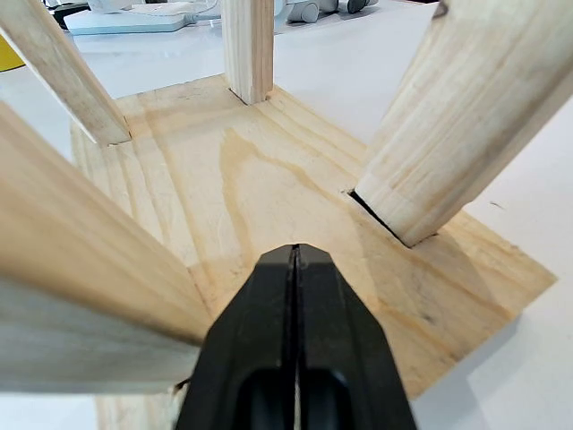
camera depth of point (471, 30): 7.6 cm
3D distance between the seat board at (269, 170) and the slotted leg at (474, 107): 9.4 cm
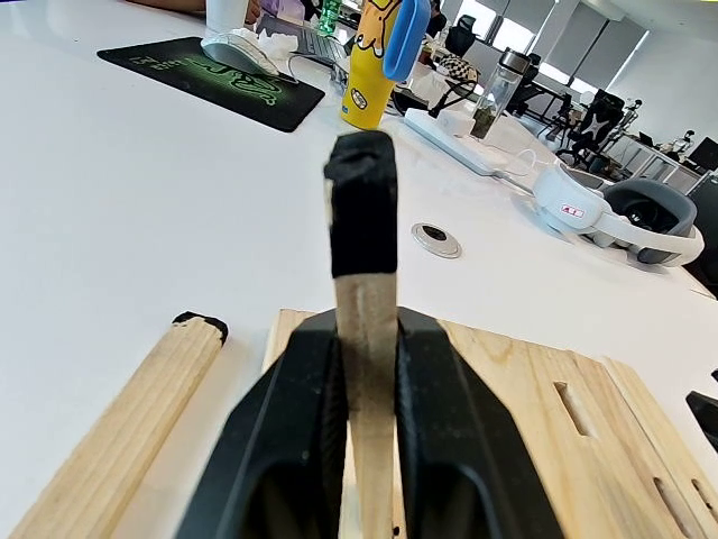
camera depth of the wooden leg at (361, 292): 7.0 cm
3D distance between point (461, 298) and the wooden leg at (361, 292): 24.8 cm
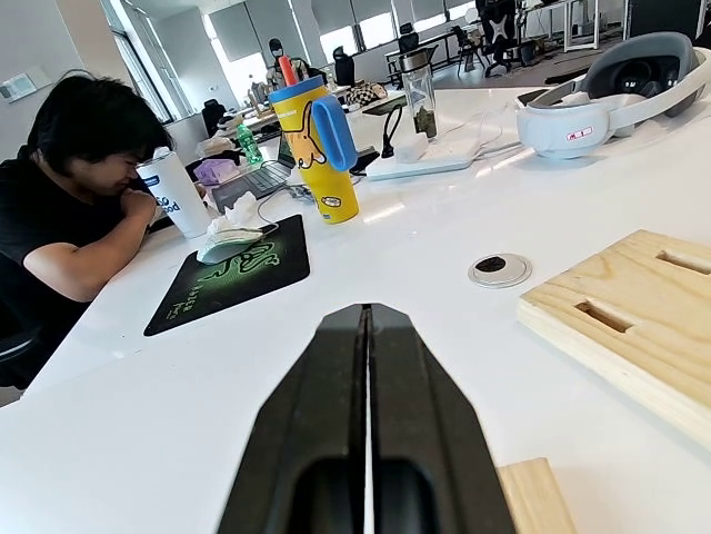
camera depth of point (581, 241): 33.8 cm
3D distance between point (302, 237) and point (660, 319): 48.3 cm
